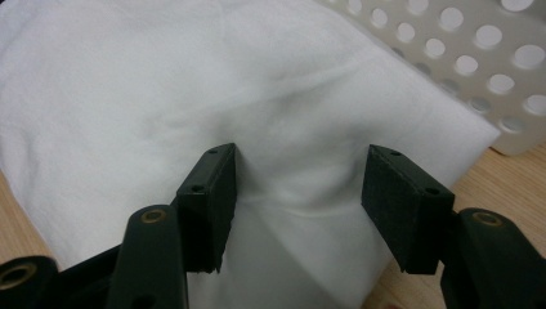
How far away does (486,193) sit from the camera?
0.132 metres

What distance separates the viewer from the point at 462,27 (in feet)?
0.362

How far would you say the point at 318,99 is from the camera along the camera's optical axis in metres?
0.122

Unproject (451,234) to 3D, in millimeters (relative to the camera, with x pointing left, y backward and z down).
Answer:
(-44, -68, 20)

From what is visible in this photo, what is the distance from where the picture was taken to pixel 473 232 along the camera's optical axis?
2.44 inches

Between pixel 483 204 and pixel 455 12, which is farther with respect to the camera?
pixel 483 204

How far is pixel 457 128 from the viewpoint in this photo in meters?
0.110

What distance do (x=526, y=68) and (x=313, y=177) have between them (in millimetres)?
89

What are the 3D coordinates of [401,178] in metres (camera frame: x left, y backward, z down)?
(-0.036, -0.078, 0.006)

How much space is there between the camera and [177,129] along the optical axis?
0.482 ft

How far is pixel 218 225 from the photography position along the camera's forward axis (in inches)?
3.18

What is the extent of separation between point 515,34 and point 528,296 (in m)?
0.095

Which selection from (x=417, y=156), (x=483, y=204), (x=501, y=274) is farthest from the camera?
(x=483, y=204)

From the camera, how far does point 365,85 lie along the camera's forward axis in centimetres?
11.8

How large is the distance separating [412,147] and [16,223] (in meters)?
0.192

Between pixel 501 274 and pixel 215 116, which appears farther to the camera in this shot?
pixel 215 116

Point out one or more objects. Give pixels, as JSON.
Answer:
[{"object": "cloth", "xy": [193, 97]}]

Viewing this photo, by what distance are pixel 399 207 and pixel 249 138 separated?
2.84 inches
